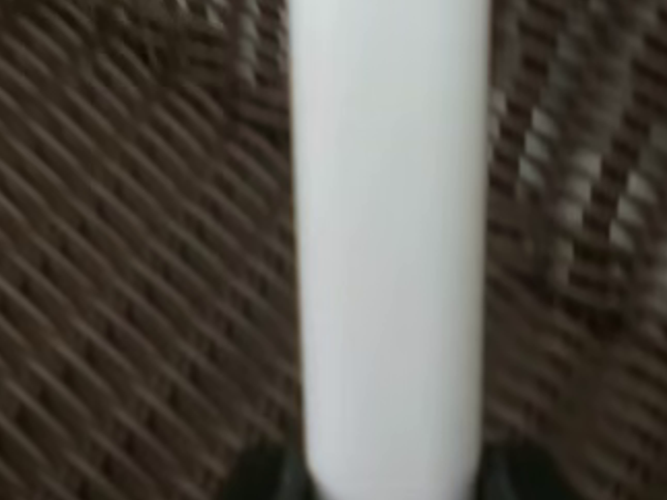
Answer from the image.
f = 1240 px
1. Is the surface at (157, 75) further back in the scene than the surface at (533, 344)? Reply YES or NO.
YES
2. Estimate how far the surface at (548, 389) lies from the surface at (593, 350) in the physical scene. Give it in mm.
15 millimetres
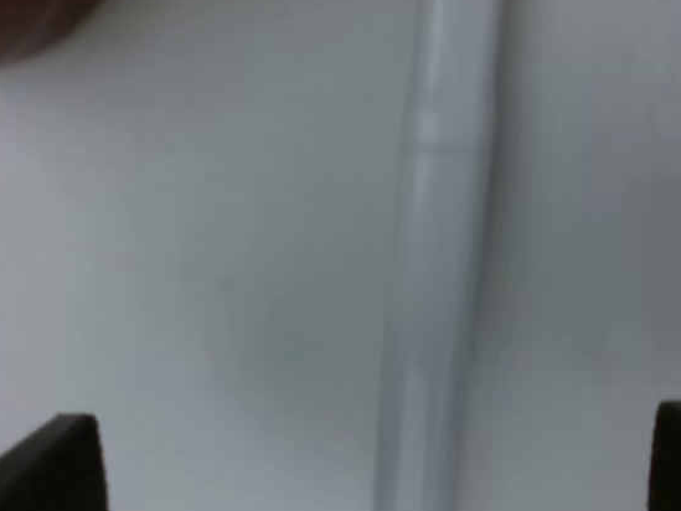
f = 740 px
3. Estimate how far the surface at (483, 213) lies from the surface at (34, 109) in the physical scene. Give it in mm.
94 millimetres
